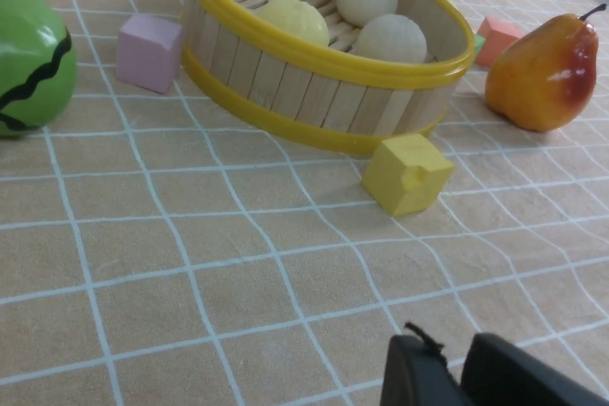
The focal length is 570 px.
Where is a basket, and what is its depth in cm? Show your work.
Location: (336, 100)
Edges: (190, 77), (461, 77)
Size in pixels = 461 - 190 = 271 px
Physical size ~ 18.1 cm
Depth = focal length * physical size / size in pixels = 570 * 18.1 / 271 = 38.1 cm
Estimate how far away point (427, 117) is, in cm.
39.0
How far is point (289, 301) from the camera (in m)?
0.275
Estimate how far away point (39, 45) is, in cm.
27.3
